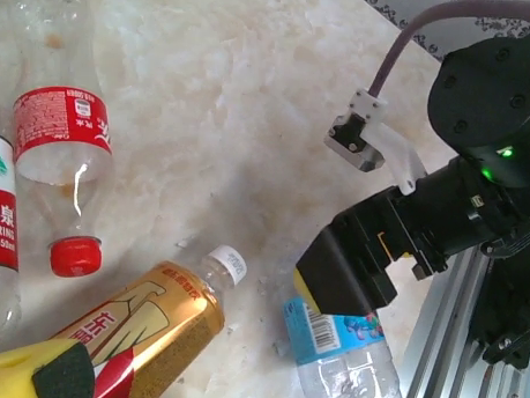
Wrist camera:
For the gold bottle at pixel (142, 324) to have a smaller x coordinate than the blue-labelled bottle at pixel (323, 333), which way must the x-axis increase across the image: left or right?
right
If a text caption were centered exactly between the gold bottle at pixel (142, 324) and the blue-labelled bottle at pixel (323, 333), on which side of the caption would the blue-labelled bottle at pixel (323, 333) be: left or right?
right
